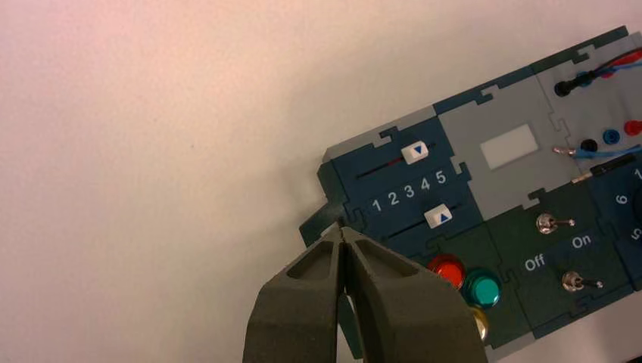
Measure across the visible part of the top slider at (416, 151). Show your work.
True size ≈ 2.0 cm
Endpoints: (404, 157), (426, 147)
Apparent size = √((426 - 404)² + (157 - 147)²) = 24 px
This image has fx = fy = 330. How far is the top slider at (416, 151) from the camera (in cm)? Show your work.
Distance = focal length × true size / apparent size = 330 × 2.0 / 24 = 27.5 cm
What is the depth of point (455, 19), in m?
0.380
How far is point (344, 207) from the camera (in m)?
0.271
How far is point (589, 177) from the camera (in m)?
0.286
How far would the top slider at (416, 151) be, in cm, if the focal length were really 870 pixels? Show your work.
Distance = focal length × true size / apparent size = 870 × 2.0 / 24 = 72.5 cm
